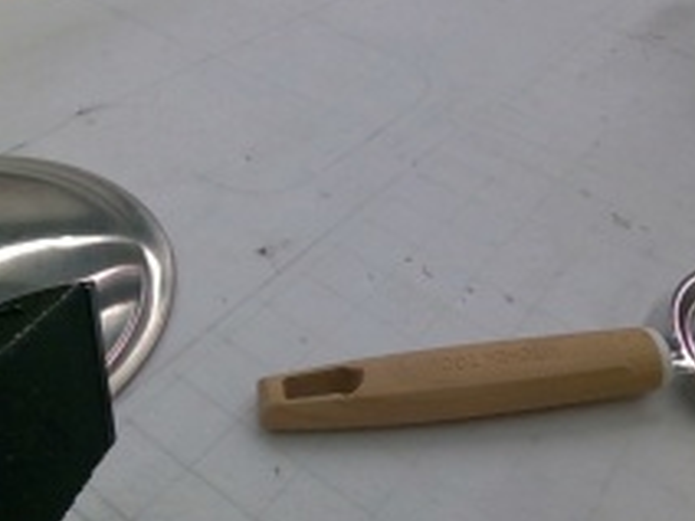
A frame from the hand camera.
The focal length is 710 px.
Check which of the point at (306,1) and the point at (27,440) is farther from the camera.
the point at (306,1)
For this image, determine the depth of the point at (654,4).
478 mm
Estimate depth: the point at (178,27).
387 mm
